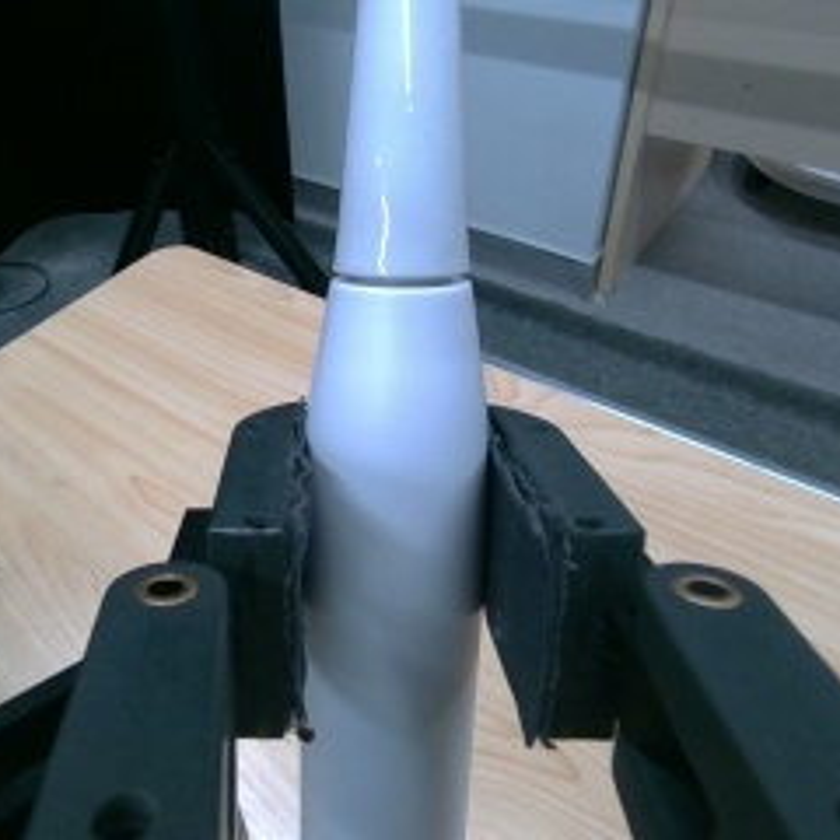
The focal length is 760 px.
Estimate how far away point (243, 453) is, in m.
0.090
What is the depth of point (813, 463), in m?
1.128
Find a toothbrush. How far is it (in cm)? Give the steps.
Location: (393, 435)
Edge pixels: (306, 418), (488, 421)
Apparent size = sqrt((488 - 306)**2 + (421 - 418)**2) = 182 px
Real size ~ 2.2 cm
Depth = focal length * real size / apparent size = 760 * 2.2 / 182 = 9.2 cm
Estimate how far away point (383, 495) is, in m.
0.088
